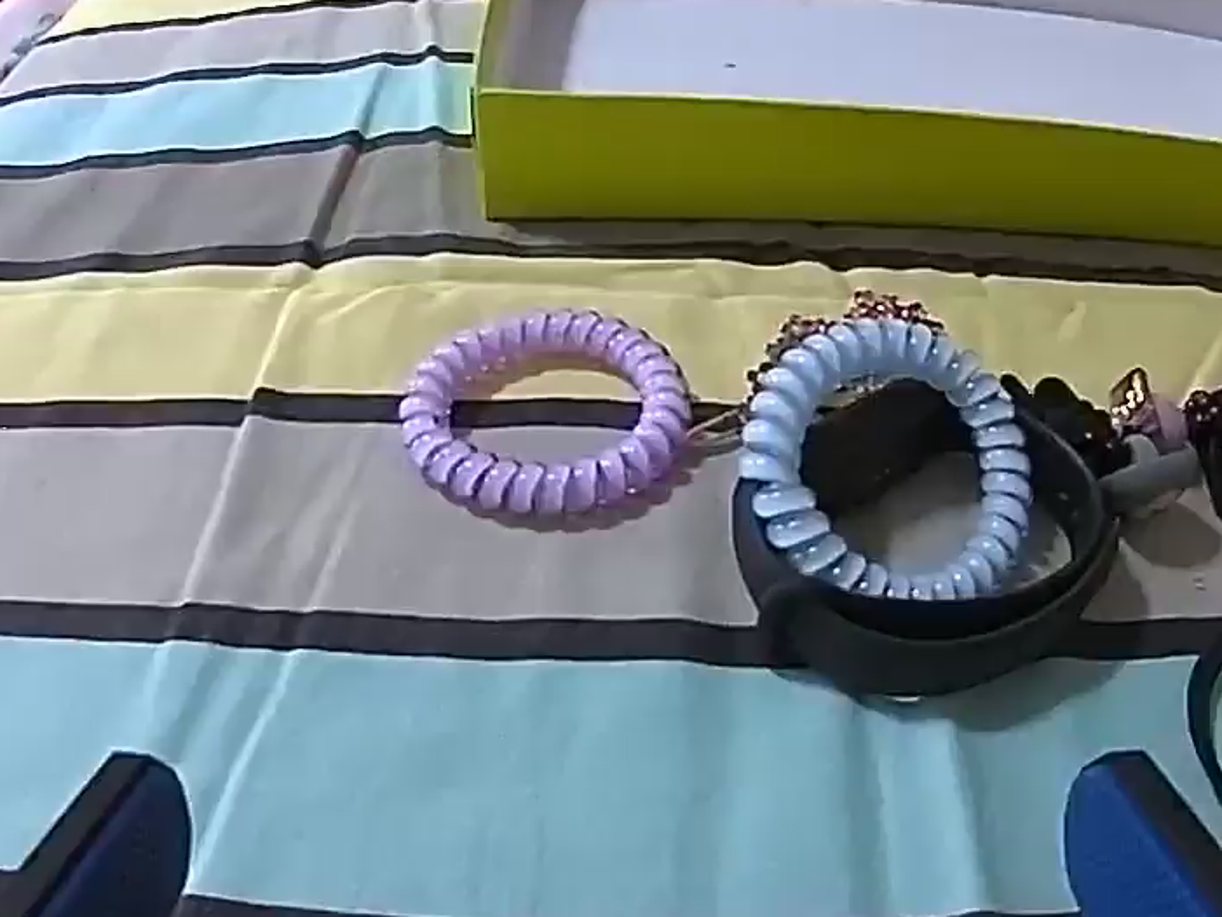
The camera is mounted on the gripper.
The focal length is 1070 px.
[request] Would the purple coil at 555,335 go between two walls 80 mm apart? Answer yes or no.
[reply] yes
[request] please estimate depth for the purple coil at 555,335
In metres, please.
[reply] 0.215 m
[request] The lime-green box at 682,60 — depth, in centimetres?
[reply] 30.5 cm
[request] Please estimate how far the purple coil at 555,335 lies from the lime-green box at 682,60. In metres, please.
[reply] 0.134 m
